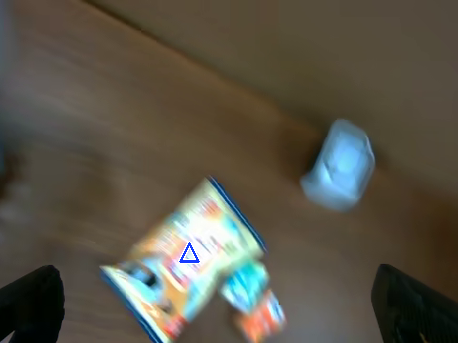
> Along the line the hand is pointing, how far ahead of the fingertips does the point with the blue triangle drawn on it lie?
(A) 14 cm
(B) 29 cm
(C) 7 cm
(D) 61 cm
(B) 29 cm
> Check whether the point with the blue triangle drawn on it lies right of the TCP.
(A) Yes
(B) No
(B) No
